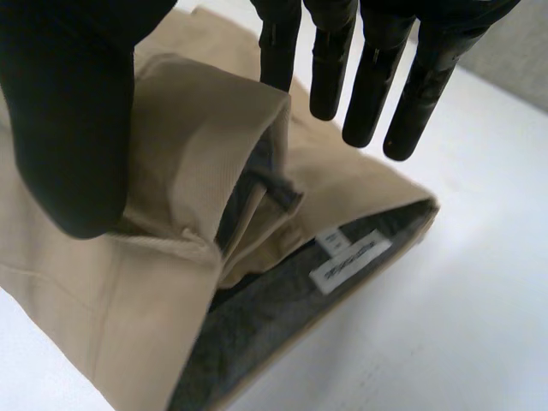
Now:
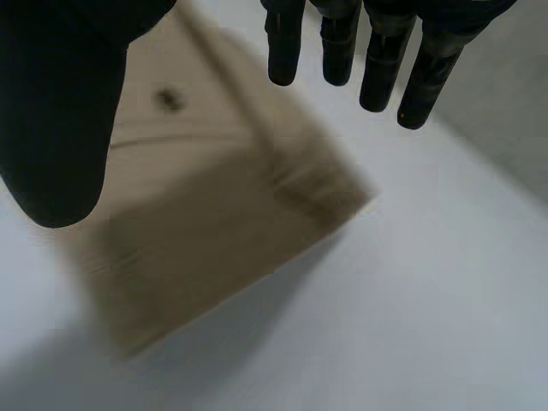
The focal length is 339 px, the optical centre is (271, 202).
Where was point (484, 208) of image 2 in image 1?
out of view
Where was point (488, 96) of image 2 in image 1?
out of view
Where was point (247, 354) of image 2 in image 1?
out of view
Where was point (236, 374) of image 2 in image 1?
out of view
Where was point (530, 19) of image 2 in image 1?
out of view
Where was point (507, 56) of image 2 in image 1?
out of view
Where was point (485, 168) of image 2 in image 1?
out of view
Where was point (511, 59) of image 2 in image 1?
out of view
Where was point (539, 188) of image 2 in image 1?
out of view
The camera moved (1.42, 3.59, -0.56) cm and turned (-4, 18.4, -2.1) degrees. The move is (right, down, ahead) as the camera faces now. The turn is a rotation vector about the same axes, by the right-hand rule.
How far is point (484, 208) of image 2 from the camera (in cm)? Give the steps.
Match in image 1: out of view, so can't triangulate
Depth ≈ 49.0 cm
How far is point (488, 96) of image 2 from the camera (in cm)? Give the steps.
Match in image 1: out of view, so can't triangulate
Depth ≈ 55.2 cm
